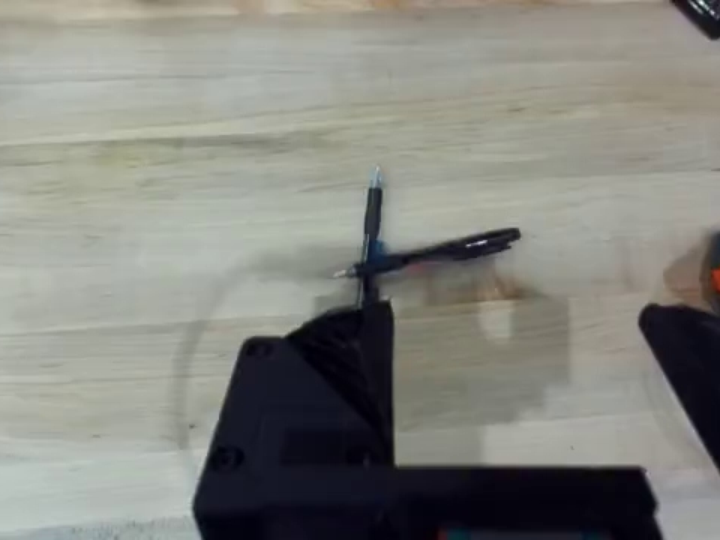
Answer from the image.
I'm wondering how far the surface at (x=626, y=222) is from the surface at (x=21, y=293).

Straight line: 0.451 m.

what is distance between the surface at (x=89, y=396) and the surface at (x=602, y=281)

0.388 m or so.

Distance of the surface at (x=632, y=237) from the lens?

The depth is 0.409 m.

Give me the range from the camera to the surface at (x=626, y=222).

It's about 0.409 m away.

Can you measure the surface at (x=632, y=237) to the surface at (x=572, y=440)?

Straight line: 0.161 m.

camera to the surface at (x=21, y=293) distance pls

Maybe 0.409 m.

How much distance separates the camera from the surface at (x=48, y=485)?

0.400 m, roughly.

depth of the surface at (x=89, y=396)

0.405 m.

